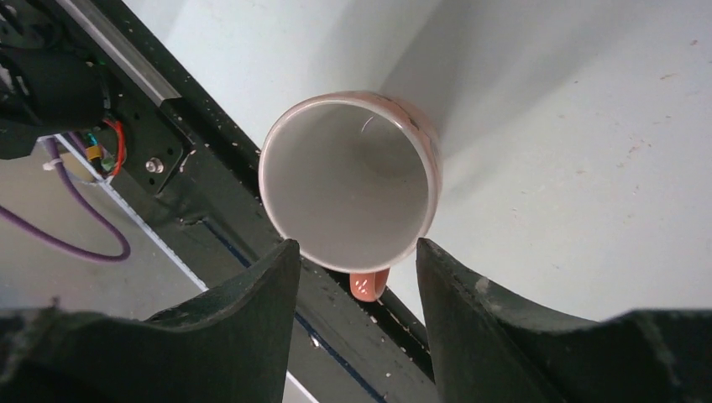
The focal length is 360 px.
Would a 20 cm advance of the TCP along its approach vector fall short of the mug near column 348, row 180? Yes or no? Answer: no
